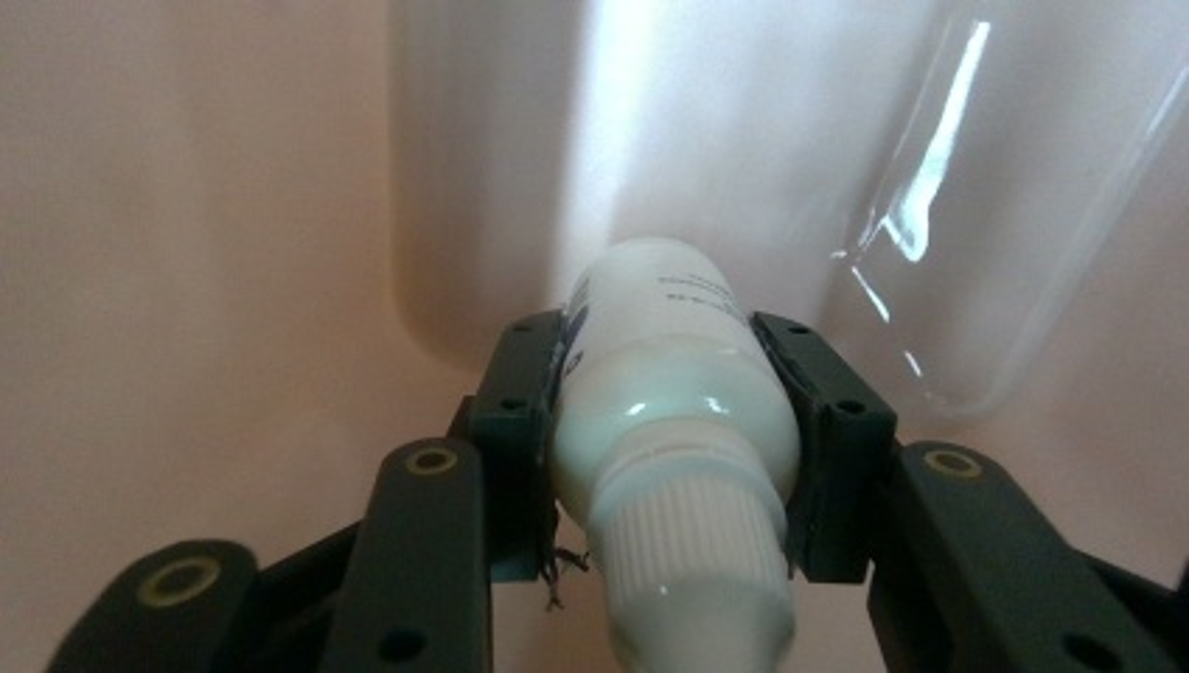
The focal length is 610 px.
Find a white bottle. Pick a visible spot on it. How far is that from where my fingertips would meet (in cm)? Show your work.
Where the fingertips would meet: at (641, 383), depth ≈ 11.2 cm
White bottle: at (674, 436), depth ≈ 7.2 cm
Forward = object depth − fingertip depth = 7.2 − 11.2 = -4.0 cm
Right of the fingertips ≈ 0.1 cm
Down from the fingertips ≈ 0.3 cm
Total distance = √(forward² + right² + down²) = √((-4.0)² + 0.1² + 0.3²) = 4.0 cm
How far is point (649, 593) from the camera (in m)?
0.062
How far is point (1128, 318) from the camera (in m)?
0.121
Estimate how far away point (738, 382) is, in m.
0.076
